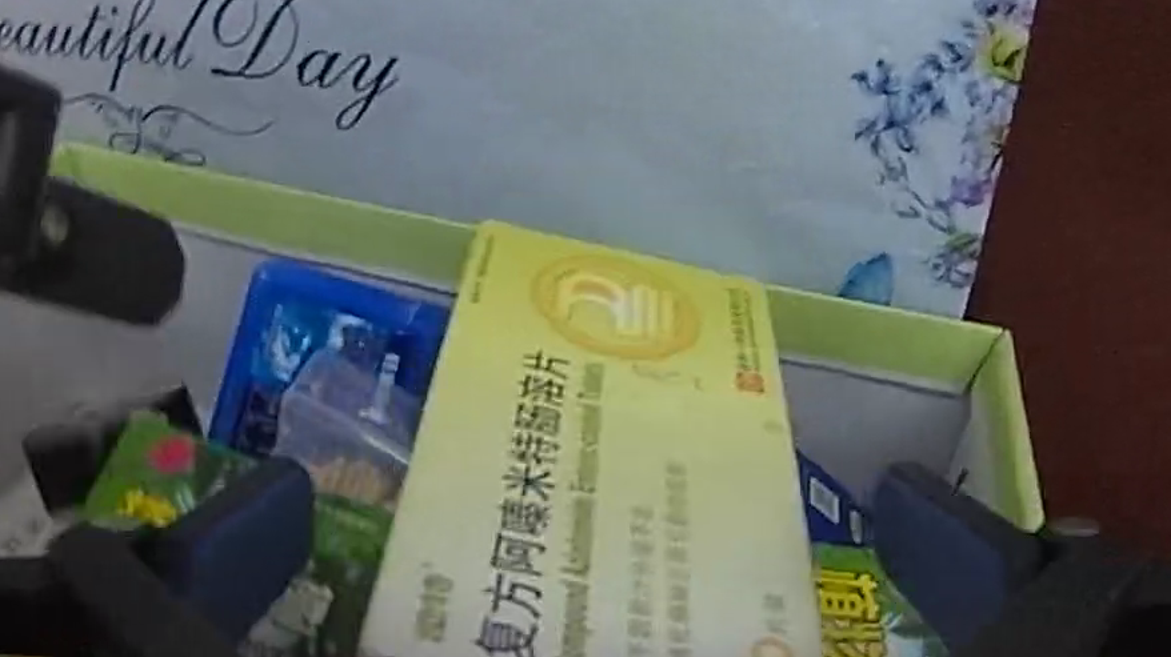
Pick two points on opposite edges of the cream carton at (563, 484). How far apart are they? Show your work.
Actual size: about 6.5 cm
Endpoints: (407, 478), (797, 494)
Size in pixels = sqrt((797 - 407)^2 + (494 - 478)^2) = 390 px
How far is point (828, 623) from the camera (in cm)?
15.8
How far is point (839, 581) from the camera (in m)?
0.17
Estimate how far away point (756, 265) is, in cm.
25.1
